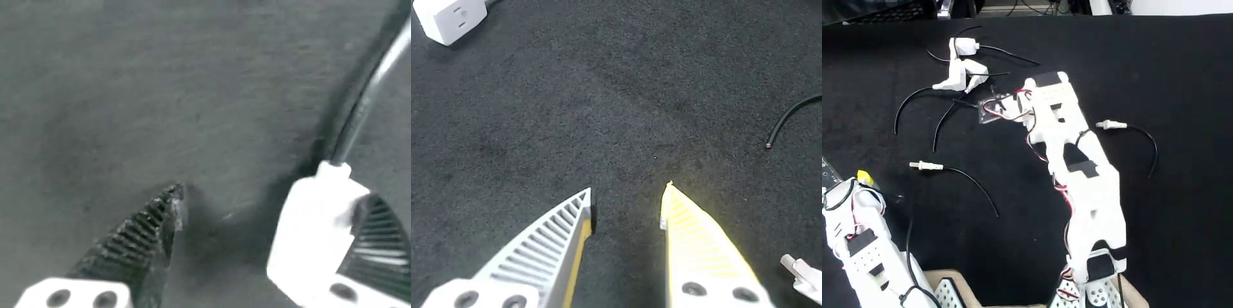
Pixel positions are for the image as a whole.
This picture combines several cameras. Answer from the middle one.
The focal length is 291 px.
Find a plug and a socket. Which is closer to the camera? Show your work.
Plug: at (803, 273), depth ≈ 14.4 cm
Socket: at (449, 19), depth ≈ 19.9 cm
Comparison: 14.4 < 19.9
Closer to the camera: plug
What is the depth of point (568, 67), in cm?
21.6
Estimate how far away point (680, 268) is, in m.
0.090
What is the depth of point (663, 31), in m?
0.239
